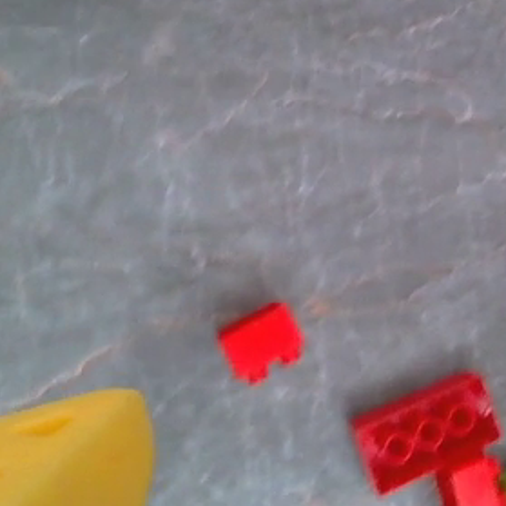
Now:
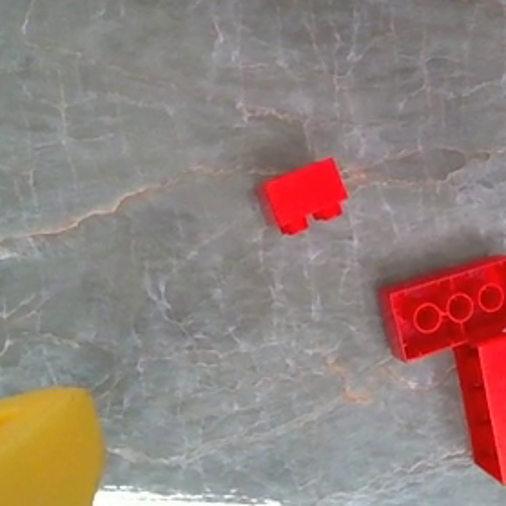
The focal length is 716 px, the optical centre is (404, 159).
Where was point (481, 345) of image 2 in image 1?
[455, 470]
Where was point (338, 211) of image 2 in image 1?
[296, 354]
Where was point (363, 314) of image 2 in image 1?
[337, 445]
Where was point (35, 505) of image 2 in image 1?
on the gripper
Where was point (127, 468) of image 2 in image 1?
out of view
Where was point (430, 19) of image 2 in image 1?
[379, 140]
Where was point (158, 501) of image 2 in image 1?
out of view
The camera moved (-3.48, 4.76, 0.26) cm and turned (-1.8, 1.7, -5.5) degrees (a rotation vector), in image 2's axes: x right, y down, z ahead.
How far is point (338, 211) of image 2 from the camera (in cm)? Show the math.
In image 1: (296, 354)
Lens distortion: small
With the camera's turn undone = (296, 354) rotated by (1.8, -1.7, 5.5) degrees = (258, 319)
Shift in y = 319 - 211 = 108 px
Pixels from centre = 319 - 159 = 160 px
Depth = (focal length * move down - pixels from centre * move ahead) / shift = (716 * 4.76 - 160 * 0.26) / 108 = (3408.16 - 41.6) / 108 = 3366.56 / 108 = 31.2 cm
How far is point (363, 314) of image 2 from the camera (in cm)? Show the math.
In image 1: (337, 445)
Lens distortion: small
With the camera's turn undone = (337, 445) rotated by (1.8, -1.7, 5.5) degrees = (291, 412)
Shift in y = 412 - 314 = 98 px
Pixels from centre = 412 - 159 = 253 px
Depth = (focal length * move down - pixels from centre * move ahead) / shift = (716 * 4.76 - 253 * 0.26) / 98 = (3408.16 - 65.78) / 98 = 3342.38 / 98 = 34.1 cm
